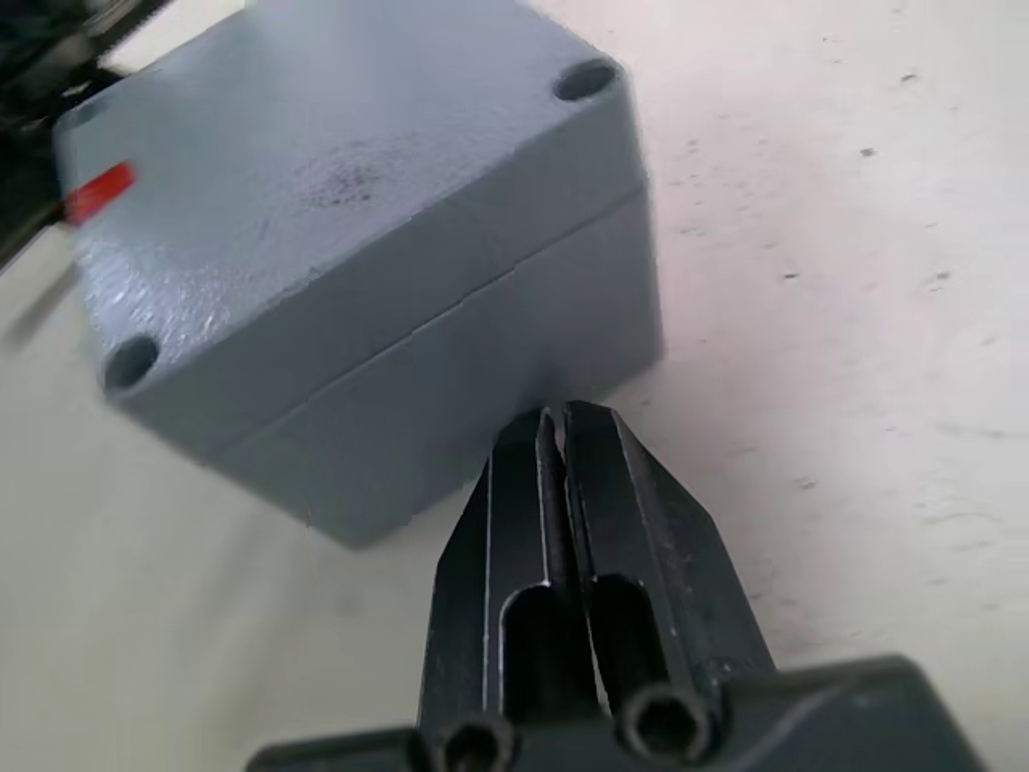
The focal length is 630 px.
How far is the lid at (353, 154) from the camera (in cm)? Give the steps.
Physical span ≈ 6.5 cm
Opposite edges: (92, 312), (563, 29)
Span in the image = √((563 − 92)² + (312 − 29)²) = 549 px
Distance = focal length × physical span ÷ span in the image = 630 × 6.5 ÷ 549 = 7.5 cm
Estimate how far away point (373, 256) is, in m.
0.068
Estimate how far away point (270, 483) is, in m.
0.084
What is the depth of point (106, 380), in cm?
6.5
